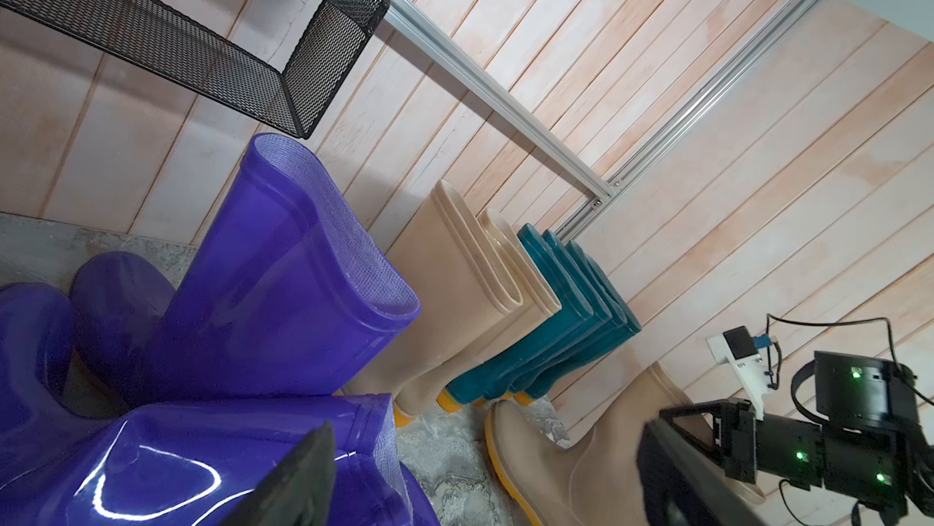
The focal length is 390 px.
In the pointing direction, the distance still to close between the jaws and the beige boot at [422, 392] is 27 cm.
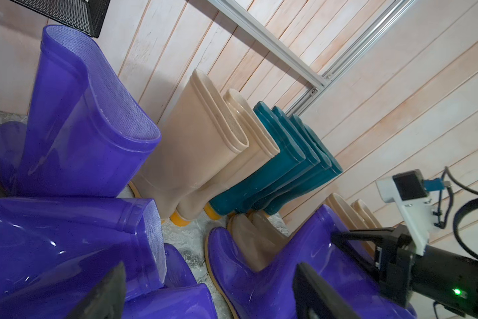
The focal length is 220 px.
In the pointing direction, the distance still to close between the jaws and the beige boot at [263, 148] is 27 cm.
